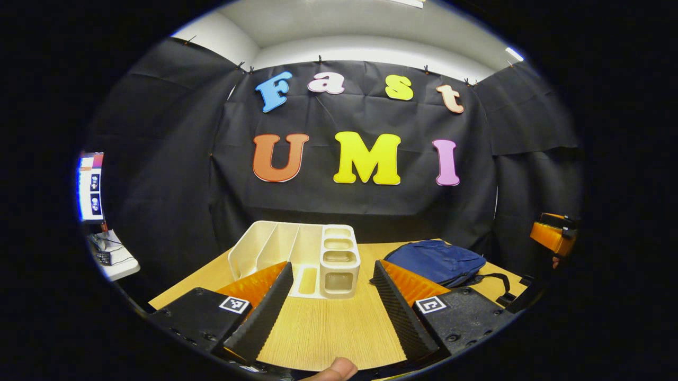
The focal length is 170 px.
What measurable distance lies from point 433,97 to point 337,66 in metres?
0.67

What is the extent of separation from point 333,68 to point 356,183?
884mm

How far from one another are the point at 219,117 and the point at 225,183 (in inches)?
18.49

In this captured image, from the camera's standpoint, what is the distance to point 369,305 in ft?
1.11

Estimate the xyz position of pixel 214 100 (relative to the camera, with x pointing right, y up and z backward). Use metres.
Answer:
(-0.729, 0.616, -0.632)

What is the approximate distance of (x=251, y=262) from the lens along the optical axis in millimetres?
465

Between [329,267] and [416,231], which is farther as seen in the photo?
[416,231]

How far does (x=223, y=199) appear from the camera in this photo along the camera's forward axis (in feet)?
2.58

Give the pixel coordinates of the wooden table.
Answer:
[328, 327]

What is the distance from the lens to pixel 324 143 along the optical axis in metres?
0.84

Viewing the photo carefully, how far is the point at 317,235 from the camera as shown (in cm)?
55.4

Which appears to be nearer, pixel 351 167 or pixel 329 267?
pixel 329 267

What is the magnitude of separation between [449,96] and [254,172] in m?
1.33

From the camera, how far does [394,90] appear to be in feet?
2.63

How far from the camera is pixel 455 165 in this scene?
2.652 feet

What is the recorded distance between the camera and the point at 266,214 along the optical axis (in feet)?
2.63

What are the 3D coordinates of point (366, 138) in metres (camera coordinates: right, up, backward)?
(0.151, 0.321, -0.829)

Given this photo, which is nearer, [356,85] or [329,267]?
[329,267]
